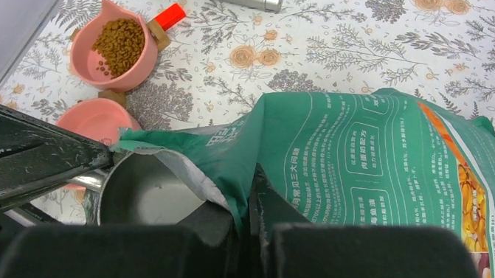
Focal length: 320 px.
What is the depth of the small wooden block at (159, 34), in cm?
48.0
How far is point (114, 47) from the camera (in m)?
0.48
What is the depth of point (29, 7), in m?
0.63
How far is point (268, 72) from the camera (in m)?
0.47
